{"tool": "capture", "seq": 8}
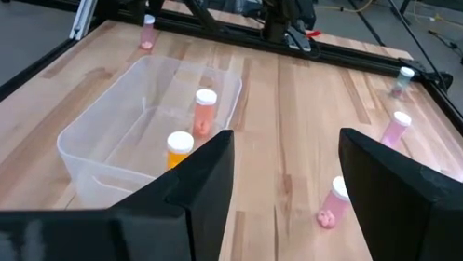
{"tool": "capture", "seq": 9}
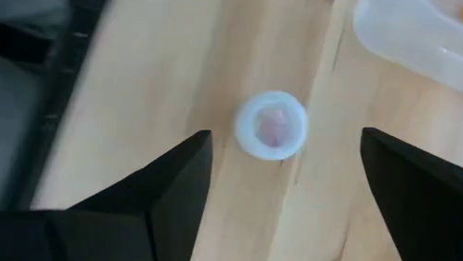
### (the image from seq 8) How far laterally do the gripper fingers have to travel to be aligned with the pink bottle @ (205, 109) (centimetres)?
left: 8.4

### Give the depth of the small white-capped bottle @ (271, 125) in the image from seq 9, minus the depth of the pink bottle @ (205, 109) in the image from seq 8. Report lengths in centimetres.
-19.5

